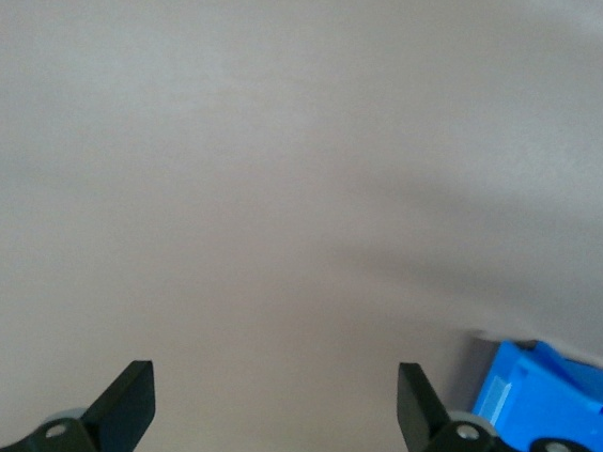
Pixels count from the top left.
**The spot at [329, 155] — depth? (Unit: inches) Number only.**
22.0

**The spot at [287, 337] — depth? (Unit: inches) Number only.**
24.3

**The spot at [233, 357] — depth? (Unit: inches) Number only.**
24.8

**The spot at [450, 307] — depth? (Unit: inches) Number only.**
23.3

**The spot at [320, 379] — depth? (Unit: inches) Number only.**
24.8

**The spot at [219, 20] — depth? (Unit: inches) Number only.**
20.9

